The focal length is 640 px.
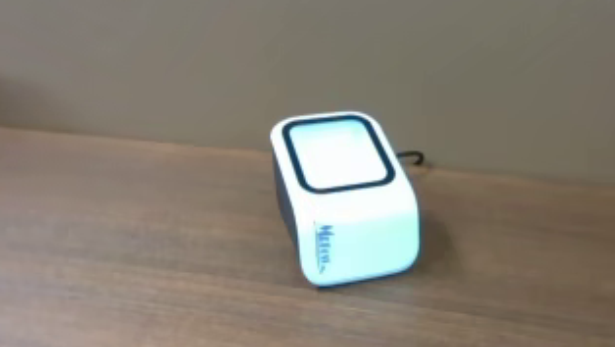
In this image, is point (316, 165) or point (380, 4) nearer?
point (316, 165)

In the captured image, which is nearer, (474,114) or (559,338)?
(559,338)

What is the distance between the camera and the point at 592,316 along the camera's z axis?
403 millimetres

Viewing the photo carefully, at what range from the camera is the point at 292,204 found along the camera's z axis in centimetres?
44.1

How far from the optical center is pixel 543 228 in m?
0.51

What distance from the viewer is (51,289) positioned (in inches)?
18.45

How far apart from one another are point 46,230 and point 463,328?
352 mm

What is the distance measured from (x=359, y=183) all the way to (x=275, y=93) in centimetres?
23.0

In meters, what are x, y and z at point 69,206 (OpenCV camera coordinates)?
(-0.208, 0.030, 0.586)

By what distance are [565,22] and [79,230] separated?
449mm

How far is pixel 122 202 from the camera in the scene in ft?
1.93

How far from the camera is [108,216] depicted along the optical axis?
56.6 centimetres

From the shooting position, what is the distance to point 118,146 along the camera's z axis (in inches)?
28.12

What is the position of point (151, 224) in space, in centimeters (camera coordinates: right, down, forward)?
(-12.8, 4.3, 54.8)

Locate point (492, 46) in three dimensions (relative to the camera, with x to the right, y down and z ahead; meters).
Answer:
(0.169, -0.115, 0.563)

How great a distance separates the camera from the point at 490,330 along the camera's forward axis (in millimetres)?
398

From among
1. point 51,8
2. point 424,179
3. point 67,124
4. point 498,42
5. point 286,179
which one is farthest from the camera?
point 67,124

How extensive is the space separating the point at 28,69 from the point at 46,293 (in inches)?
14.28

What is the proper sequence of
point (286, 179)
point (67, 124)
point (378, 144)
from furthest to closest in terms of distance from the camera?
point (67, 124)
point (378, 144)
point (286, 179)

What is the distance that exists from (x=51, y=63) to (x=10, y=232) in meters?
0.25

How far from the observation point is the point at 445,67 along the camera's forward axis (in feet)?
1.92

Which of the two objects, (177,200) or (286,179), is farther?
(177,200)

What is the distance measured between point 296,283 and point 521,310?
0.16 m
